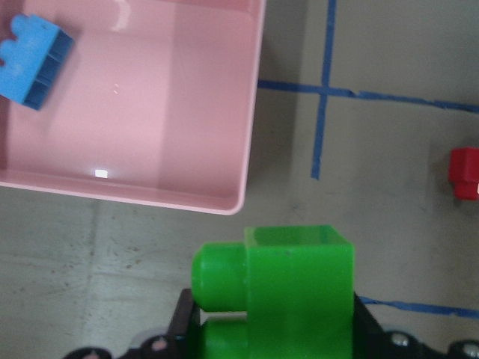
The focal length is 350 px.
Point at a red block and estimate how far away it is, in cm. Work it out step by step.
Location: (465, 158)
Edge pixels: (464, 147), (464, 199)
Size in the image = 199 - 147 = 52 px
Actual size ≈ 5.8 cm
Depth = focal length · actual size / size in the image = 350 · 5.8 / 52 = 39.0 cm
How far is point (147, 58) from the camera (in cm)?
40.9
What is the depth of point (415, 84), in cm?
41.3
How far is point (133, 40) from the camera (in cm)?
40.9
